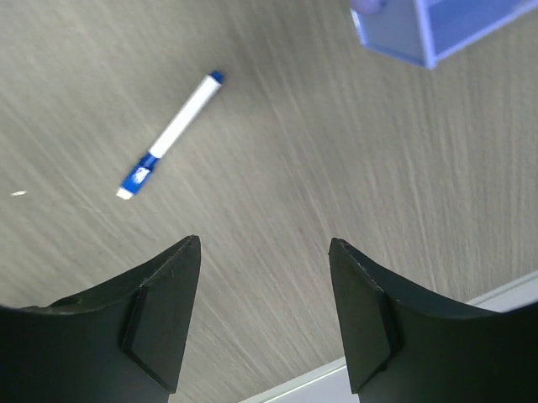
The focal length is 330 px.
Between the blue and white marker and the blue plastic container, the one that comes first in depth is the blue plastic container.
